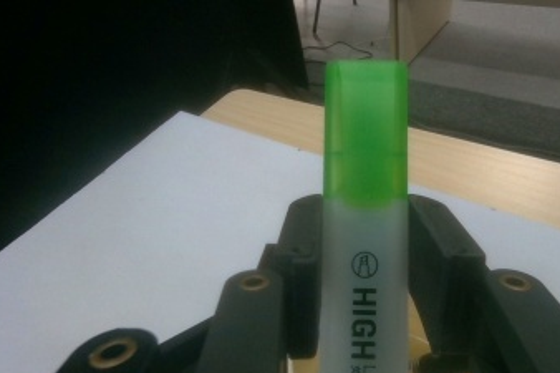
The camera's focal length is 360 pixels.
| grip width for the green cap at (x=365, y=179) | 0.019 metres |
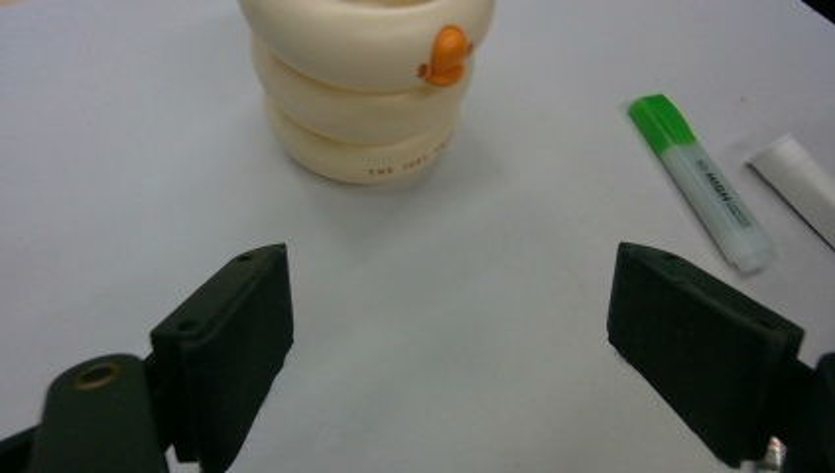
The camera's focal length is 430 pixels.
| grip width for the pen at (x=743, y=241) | 0.024 metres |
